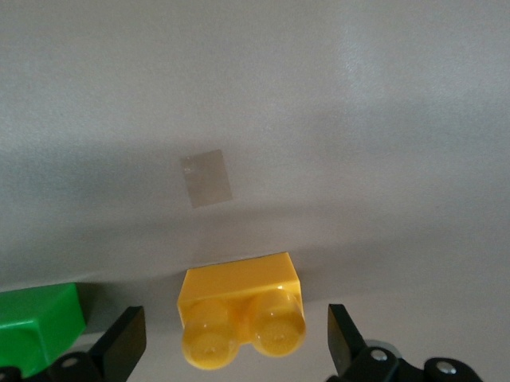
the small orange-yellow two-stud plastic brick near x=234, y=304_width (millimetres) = 62
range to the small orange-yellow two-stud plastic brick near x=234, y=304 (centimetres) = 16
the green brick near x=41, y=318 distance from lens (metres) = 0.15
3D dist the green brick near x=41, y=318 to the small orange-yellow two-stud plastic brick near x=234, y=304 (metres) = 0.10
